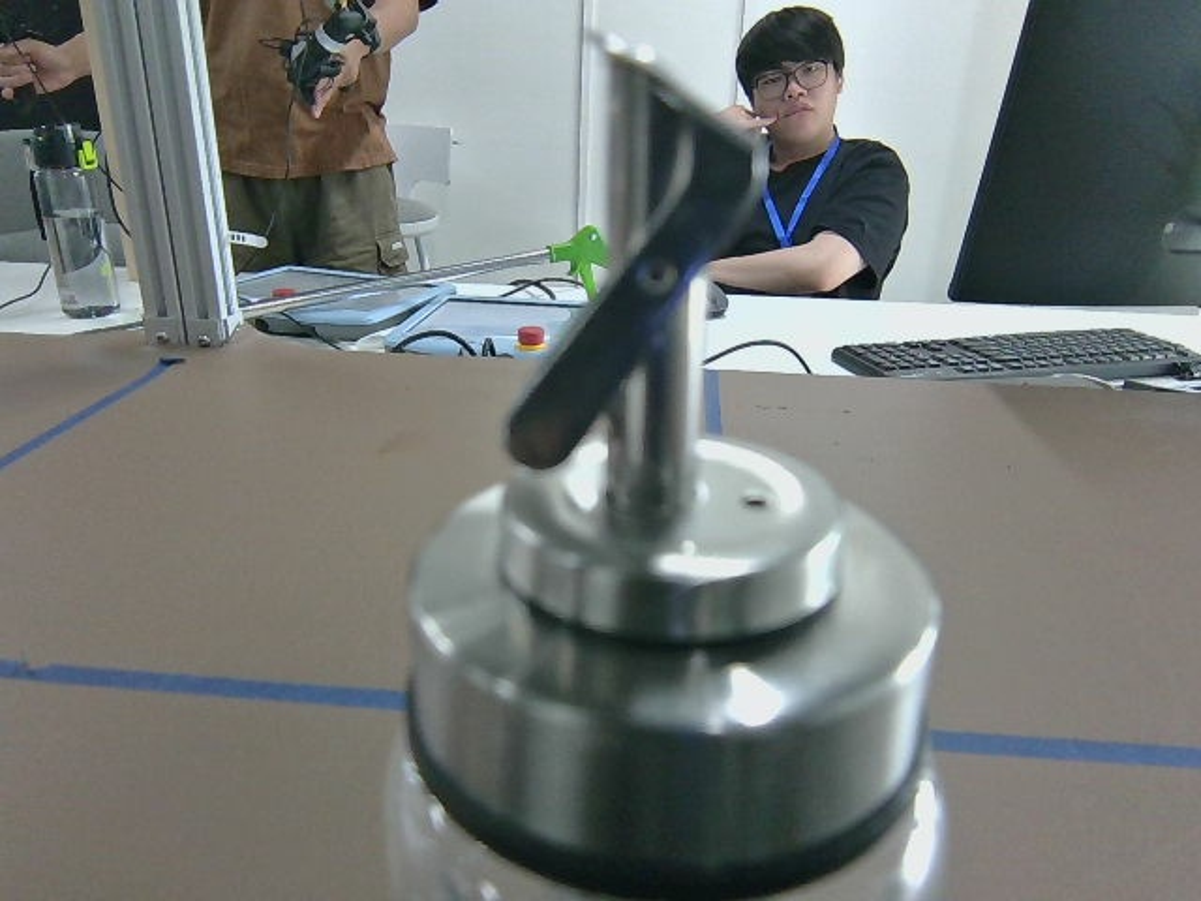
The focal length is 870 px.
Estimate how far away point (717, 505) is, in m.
0.08
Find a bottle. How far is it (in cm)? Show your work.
Location: (60, 154)
Opposite edges: (55, 127), (93, 316)
Span in the image = sqrt((93 - 55)^2 + (316 - 127)^2) = 193 px
Real span: about 23.3 cm
Distance from the camera = focal length * real span / span in the image = 870 * 23.3 / 193 = 105.0 cm
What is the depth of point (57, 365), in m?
0.63
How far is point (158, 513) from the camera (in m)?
0.43
